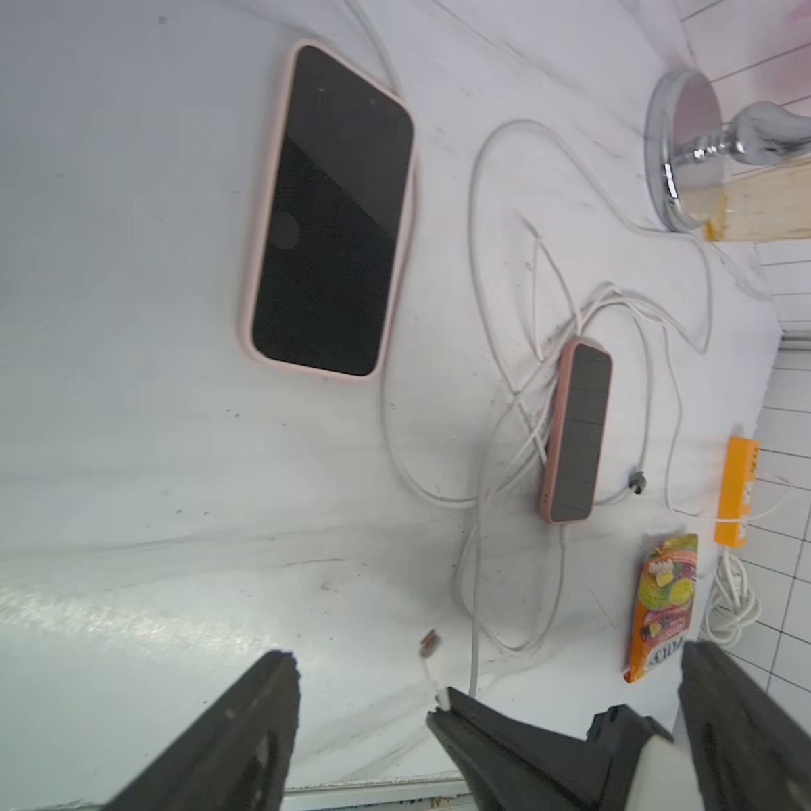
Distance of the pink-cased phone near (304, 43) from the lens? Use a full sentence. The pink-cased phone near (304, 43) appears at a camera distance of 22 cm.
I'm aiming for the pink-cased phone near (304, 43): left or right from here? Use a full sentence. The pink-cased phone near (304, 43) is positioned to the gripper's left.
Am I supposed to move up or down in my camera frame to point at the pink-cased phone near (304, 43)? Use a full sentence. Aiming the end effector at the pink-cased phone near (304, 43) requires, in the camera image, a move up.
